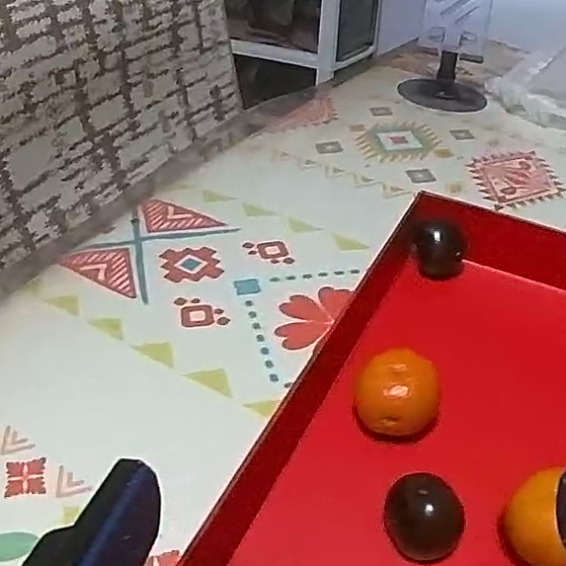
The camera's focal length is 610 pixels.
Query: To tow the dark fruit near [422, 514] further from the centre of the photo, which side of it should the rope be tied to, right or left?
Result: right
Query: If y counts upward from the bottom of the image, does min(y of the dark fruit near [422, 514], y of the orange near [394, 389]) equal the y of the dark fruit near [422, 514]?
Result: yes
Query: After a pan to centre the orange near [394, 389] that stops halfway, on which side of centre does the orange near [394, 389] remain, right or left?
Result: right
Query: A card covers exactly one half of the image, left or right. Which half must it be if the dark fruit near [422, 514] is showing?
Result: left
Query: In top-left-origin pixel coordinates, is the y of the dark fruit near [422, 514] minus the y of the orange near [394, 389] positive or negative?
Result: positive
